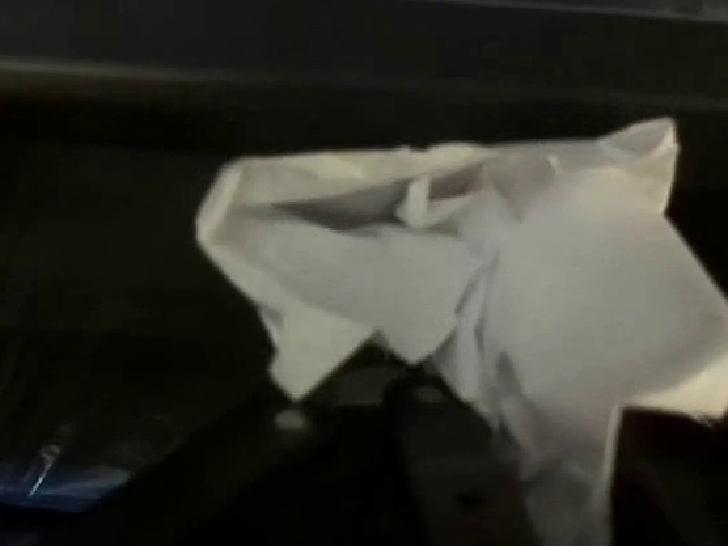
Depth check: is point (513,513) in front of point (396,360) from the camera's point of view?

Yes.

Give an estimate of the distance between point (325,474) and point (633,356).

Around 42 millimeters.

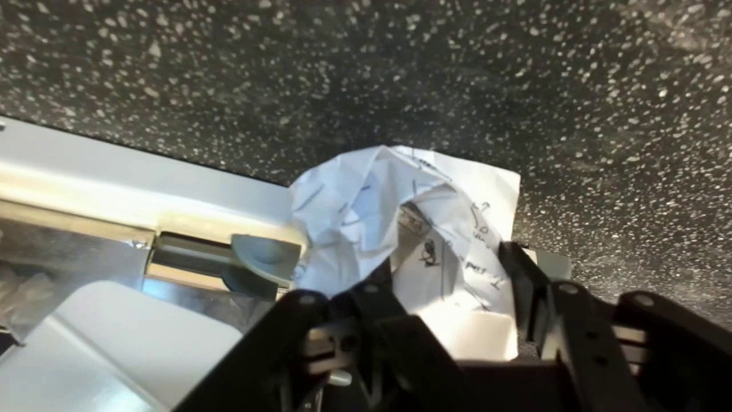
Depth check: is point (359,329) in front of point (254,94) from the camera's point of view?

Yes.

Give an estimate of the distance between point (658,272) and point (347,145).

Around 214 millimeters.

